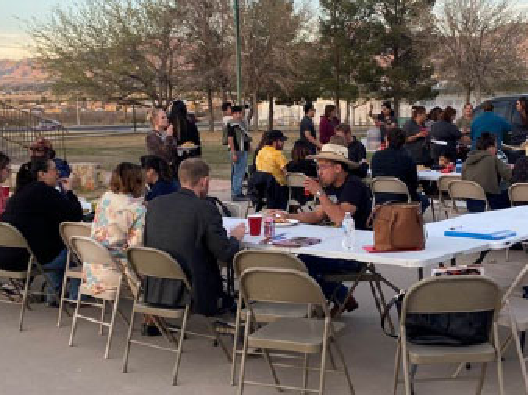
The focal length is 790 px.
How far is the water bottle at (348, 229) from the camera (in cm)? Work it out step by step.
Edges: (348, 212), (348, 250)
Actual size ≈ 22.0 cm
Apparent size = 250 - 212 = 38 px
Distance = focal length × actual size / apparent size = 790 × 22.0 / 38 = 457.4 cm
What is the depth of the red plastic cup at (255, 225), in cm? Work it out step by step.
Edges: (255, 215), (255, 236)
Actual size ≈ 13.6 cm
Apparent size = 236 - 215 = 21 px
Distance = focal length × actual size / apparent size = 790 × 13.6 / 21 = 511.6 cm
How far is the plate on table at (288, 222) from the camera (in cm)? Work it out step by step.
Edges: (275, 222), (299, 222)
Actual size ≈ 16.8 cm
Apparent size = 299 - 275 = 24 px
Distance = focal length × actual size / apparent size = 790 × 16.8 / 24 = 553.0 cm
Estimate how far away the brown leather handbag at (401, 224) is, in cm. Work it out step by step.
Edges: (372, 227), (423, 227)
Actual size ≈ 28.4 cm
Apparent size = 423 - 372 = 51 px
Distance = focal length × actual size / apparent size = 790 × 28.4 / 51 = 439.9 cm
